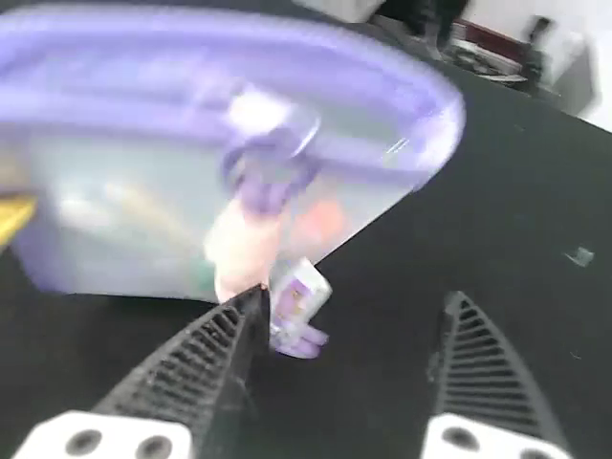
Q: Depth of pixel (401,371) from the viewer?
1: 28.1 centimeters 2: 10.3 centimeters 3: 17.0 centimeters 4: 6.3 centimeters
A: 1
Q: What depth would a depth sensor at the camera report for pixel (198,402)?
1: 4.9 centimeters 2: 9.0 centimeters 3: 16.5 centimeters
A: 2
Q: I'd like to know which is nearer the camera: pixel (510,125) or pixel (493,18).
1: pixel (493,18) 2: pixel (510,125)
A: 2
